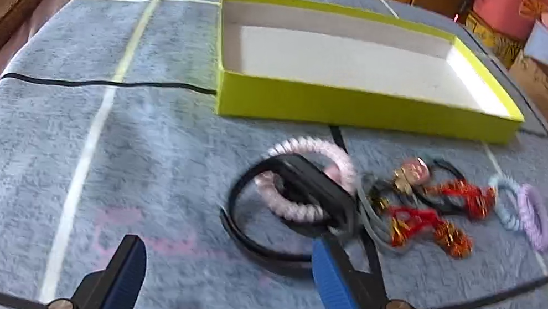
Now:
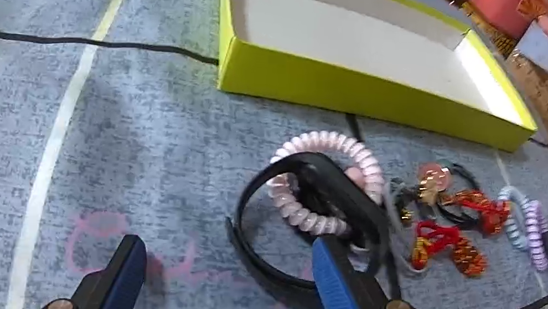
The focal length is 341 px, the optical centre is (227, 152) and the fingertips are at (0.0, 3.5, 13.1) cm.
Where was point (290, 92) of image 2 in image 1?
[278, 111]
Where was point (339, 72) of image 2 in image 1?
[324, 91]
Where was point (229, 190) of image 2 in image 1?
[225, 190]
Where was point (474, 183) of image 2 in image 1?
[460, 175]
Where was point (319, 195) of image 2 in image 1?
[299, 189]
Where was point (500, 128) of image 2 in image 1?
[486, 123]
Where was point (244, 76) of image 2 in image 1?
[237, 101]
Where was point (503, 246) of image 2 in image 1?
[494, 229]
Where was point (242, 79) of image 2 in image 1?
[235, 104]
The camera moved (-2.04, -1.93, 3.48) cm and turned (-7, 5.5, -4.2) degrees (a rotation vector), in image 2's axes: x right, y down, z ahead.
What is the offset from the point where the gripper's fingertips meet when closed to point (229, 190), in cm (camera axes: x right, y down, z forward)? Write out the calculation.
Same point in image 1: (225, 190)
Lens distortion: small
Without the rotation = (225, 190) rotated by (7, -5.5, 4.2) degrees = (191, 147)
Disparity in y = 147 - 190 = -43 px
Pixels from centre = 147 - 152 = -5 px
Depth = (focal length · move down - pixels from centre · move ahead) / disparity = (341 · (-1.93) - (-5) · 3.48) / (-43) = (-658.13 - (-17.4)) / (-43) = -640.73 / (-43) = 14.9 cm
Right of the camera = (x - centre x) · depth / focal length = (229 - 227) · 14.9 / 341 = 0.1 cm
Down from the camera = (y - centre y) · depth / focal length = (190 - 152) · 14.9 / 341 = 1.7 cm
From the fingertips = (right, down, depth) - fingertips = (0.1, 1.7, 14.9) - (0.0, 3.5, 13.1) = (0.1, -1.8, 1.8) cm
Between the fingers? no
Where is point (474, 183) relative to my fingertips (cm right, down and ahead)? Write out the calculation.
Same point in image 1: (460, 175)
Lens distortion: too large to triangulate
Estimated depth ≈ 18.8 cm
Right of the camera ≈ 16.9 cm
Down from the camera ≈ 2.1 cm
From the fingertips = (right, down, depth) - fingertips = (16.9, 2.1, 18.8) - (0.0, 3.5, 13.1) = (16.9, -1.4, 5.7) cm
Between the fingers? no
